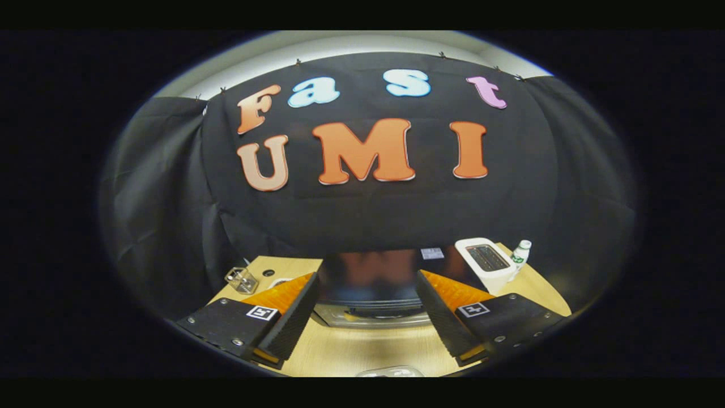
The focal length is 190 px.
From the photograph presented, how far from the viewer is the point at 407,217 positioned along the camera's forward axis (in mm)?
791

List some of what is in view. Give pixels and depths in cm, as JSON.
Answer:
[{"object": "pale wooden table", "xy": [369, 348], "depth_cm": 32.0}]

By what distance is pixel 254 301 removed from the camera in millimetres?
91

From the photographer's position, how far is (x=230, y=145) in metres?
0.73

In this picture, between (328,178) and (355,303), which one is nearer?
(355,303)

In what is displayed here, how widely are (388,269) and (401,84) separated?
78.4 cm

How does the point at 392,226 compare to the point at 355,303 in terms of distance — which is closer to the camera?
the point at 355,303

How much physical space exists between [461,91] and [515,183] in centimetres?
56.0

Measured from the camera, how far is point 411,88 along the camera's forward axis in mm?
589

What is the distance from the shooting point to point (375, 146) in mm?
688

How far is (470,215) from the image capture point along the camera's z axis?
2.507 feet

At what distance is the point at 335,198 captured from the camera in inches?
30.96

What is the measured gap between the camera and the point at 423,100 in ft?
1.99

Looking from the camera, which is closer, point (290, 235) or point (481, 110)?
point (481, 110)

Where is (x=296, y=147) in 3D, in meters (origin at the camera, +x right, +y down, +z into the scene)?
(-0.304, -0.314, 0.713)

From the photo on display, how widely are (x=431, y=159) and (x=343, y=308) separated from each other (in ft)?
2.19

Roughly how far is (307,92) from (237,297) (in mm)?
1026

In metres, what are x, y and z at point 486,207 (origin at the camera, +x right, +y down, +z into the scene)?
(0.563, -0.021, 0.745)
